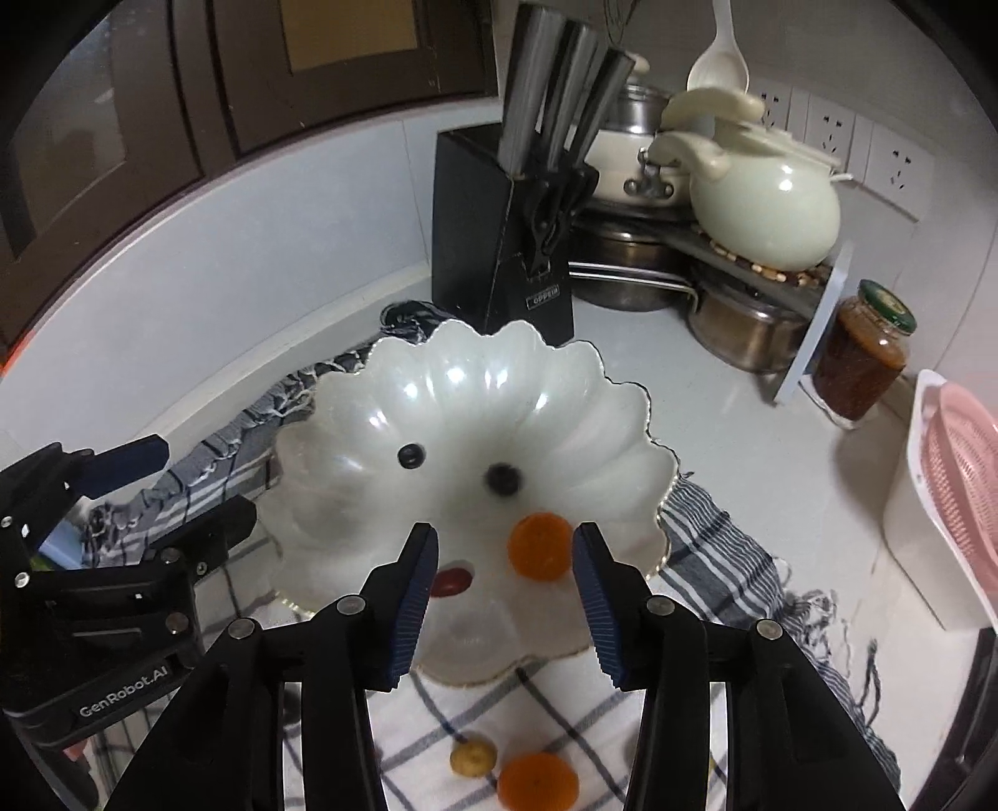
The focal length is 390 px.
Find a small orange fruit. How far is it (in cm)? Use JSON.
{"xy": [538, 547], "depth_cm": 22.9}
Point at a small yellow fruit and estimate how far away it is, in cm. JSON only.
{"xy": [473, 758], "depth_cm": 16.2}
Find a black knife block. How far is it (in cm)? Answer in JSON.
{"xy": [486, 282], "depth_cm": 32.6}
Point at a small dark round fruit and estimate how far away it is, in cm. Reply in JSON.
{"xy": [410, 454], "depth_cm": 30.4}
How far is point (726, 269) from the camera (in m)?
0.291
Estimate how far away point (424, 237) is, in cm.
42.5
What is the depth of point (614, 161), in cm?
32.0
